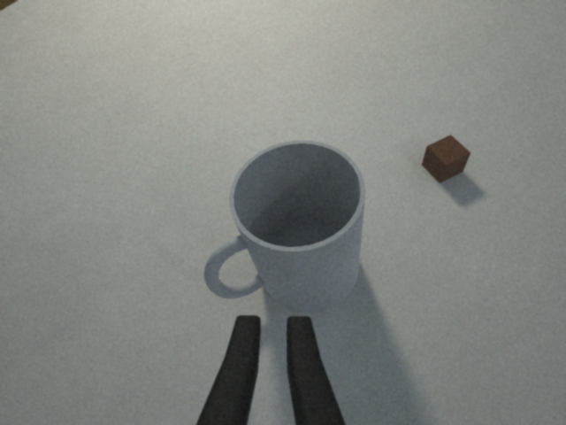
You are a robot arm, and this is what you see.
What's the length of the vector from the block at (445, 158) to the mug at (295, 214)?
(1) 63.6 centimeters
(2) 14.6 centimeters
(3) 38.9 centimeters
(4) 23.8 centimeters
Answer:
2
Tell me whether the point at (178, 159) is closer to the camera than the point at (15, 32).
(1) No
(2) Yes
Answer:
2
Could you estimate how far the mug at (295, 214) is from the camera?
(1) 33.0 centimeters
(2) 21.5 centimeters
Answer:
1
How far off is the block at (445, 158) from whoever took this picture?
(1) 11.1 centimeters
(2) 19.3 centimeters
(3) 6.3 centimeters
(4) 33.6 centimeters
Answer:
4
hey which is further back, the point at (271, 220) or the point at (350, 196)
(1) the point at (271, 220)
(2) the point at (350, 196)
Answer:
1
